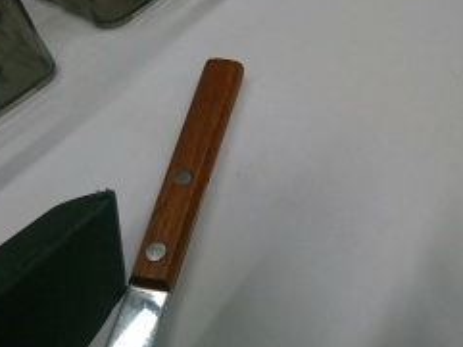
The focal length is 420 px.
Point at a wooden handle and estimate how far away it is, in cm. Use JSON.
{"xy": [164, 242], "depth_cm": 12.8}
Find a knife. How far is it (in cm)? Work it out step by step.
Pixel: (173, 213)
Edge pixels: (146, 229), (188, 244)
Size in the image = sqrt((188 - 146)^2 + (244 - 229)^2) = 45 px
True size ≈ 1.4 cm
Distance from the camera = focal length * true size / size in the image = 420 * 1.4 / 45 = 13.1 cm
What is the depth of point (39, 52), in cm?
17.1
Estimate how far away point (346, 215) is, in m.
0.144
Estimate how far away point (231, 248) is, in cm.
13.7
